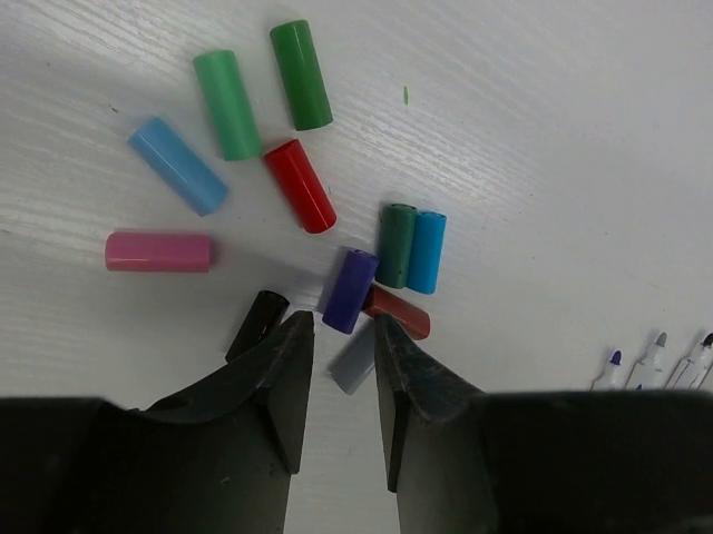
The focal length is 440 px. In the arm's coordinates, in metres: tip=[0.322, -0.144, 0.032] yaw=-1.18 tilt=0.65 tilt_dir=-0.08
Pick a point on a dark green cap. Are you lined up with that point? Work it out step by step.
Dark green cap: pixel (293, 45)
Where the gripper would land if it went straight down: (331, 305)
Gap right in the image ≈ -0.011 m
Gap up in the image ≈ 0.087 m
Image right, in the arm's axes = (cos(yaw), sin(yaw)) = (cos(-1.18), sin(-1.18)) = (0.381, -0.925)
Image up, in the arm's axes = (-sin(yaw), cos(yaw)) = (0.925, 0.381)
Move = gap right × image right + gap up × image up = -0.011 × (0.381, -0.925) + 0.087 × (0.925, 0.381) = (0.076, 0.043) m
New position = tip + move = (0.322, -0.144) + (0.076, 0.043) = (0.398, -0.101) m
Distance to move = √(0.076² + 0.043²) = 0.087 m
Lined up (within 0.02 m)? 0.087 ≥ 0.02, so no
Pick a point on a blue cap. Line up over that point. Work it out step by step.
Blue cap: pixel (157, 144)
Where the gripper would land if it went straight down: (331, 305)
Gap right in the image ≈ -0.051 m
Gap up in the image ≈ 0.060 m
Image right, in the arm's axes = (cos(yaw), sin(yaw)) = (cos(-1.18), sin(-1.18)) = (0.381, -0.925)
Image up, in the arm's axes = (-sin(yaw), cos(yaw)) = (0.925, 0.381)
Move = gap right × image right + gap up × image up = -0.051 × (0.381, -0.925) + 0.060 × (0.925, 0.381) = (0.036, 0.070) m
New position = tip + move = (0.322, -0.144) + (0.036, 0.070) = (0.358, -0.074) m
Distance to move = √(0.036² + 0.070²) = 0.079 m
Already lined up (within 0.02 m)? 0.079 ≥ 0.02, so no
